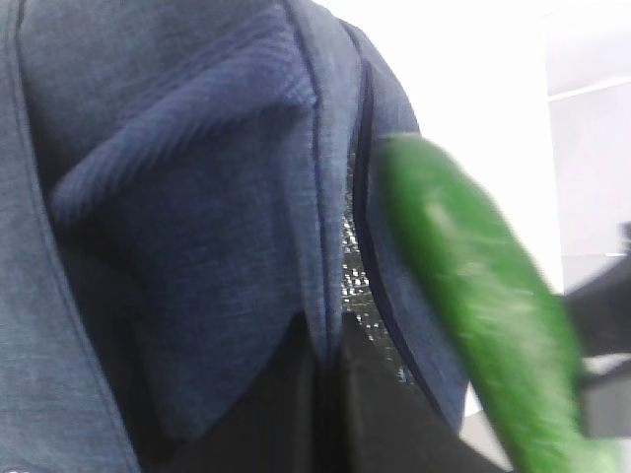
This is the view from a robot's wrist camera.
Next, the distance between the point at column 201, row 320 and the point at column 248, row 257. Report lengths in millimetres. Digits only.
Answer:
20
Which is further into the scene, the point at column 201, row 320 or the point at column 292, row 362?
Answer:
point at column 201, row 320
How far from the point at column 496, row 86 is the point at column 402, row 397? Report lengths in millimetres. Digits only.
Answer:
621
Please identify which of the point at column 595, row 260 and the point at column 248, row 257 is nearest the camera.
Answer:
point at column 248, row 257
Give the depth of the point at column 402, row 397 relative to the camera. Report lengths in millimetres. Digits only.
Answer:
80
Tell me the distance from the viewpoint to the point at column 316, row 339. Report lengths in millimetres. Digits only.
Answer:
101
